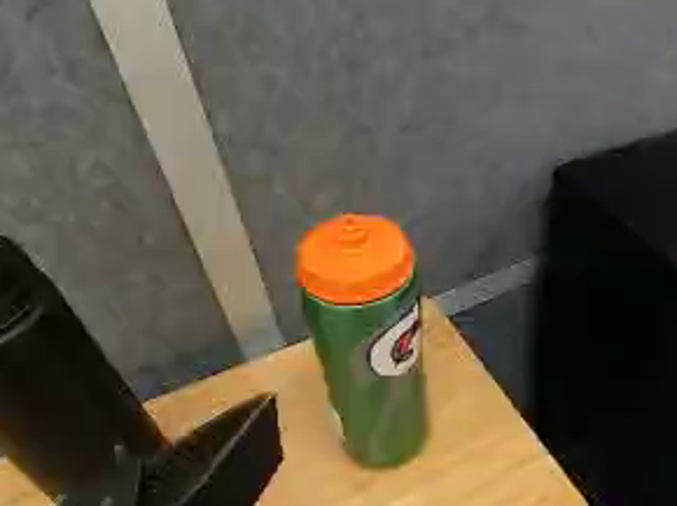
Estimate, in the real 3D scene, the distance from the surface at (292, 106) to the surface at (577, 399). Use a full sentence.
A string stretched from the surface at (292, 106) to the surface at (577, 399) would measure 52.5 cm.
Estimate, in the real 3D scene, the distance from the black bottle at (8, 350) to the orange lid at (356, 262). Use a full sentence.
A string stretched from the black bottle at (8, 350) to the orange lid at (356, 262) would measure 17.4 cm.
Estimate, in the real 3D scene, the distance from the surface at (208, 458) to the surface at (533, 115). Use a full sentence.
A string stretched from the surface at (208, 458) to the surface at (533, 115) would measure 49.0 cm.
Estimate, in the real 3D scene, the distance from the surface at (313, 385) to the surface at (353, 348). Use a full sentence.
A string stretched from the surface at (313, 385) to the surface at (353, 348) would measure 19.1 cm.
At what distance from the camera does the orange lid at (356, 262) appear? Use a full sentence.
The orange lid at (356, 262) has a depth from the camera of 32.9 cm.
